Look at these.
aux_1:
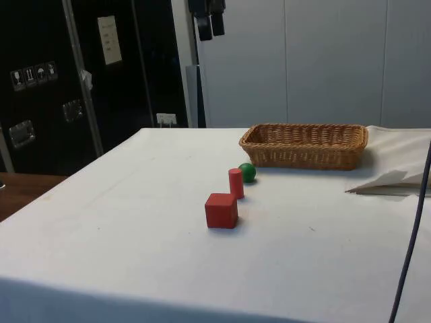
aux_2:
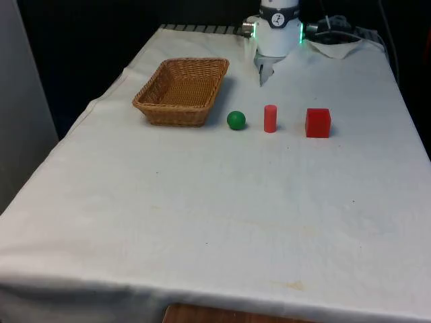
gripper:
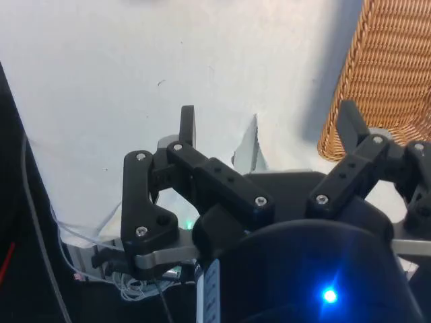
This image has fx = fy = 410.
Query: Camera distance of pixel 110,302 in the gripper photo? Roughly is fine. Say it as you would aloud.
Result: One hundred five centimetres
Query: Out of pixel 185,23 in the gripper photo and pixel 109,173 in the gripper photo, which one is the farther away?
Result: Pixel 109,173 in the gripper photo
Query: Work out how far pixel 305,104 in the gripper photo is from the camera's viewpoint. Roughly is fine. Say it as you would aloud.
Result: Sixty-four centimetres
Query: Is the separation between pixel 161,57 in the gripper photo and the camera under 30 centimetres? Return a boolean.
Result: False
